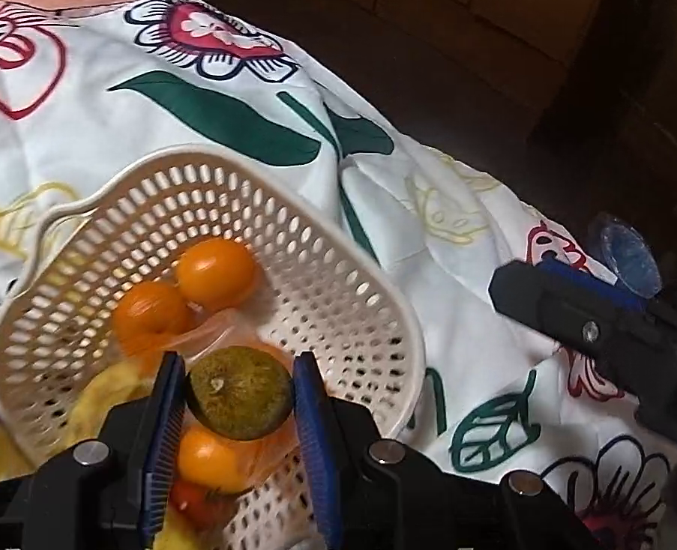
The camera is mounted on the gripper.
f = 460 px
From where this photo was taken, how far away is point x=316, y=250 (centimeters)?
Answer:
Roughly 20.9 cm from the viewpoint.
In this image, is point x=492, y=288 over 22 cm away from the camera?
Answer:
nope
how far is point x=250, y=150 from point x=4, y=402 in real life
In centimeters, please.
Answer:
Looks like 21.1 cm.
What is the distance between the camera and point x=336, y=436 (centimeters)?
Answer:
8.8 cm or so.
